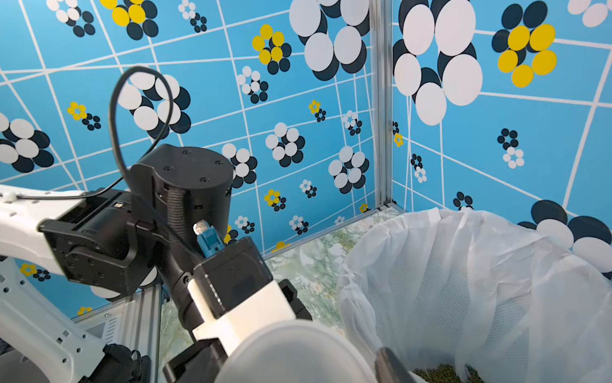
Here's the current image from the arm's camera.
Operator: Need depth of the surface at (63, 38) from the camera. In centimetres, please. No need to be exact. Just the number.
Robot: 48
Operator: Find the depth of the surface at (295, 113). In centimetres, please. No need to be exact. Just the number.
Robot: 71
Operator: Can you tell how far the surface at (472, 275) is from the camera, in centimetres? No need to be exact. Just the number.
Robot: 38
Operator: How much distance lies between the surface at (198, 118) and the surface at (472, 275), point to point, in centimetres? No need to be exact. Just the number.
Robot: 58
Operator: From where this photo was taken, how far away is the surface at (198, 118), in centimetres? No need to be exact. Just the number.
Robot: 62
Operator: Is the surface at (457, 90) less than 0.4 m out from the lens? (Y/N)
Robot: N.
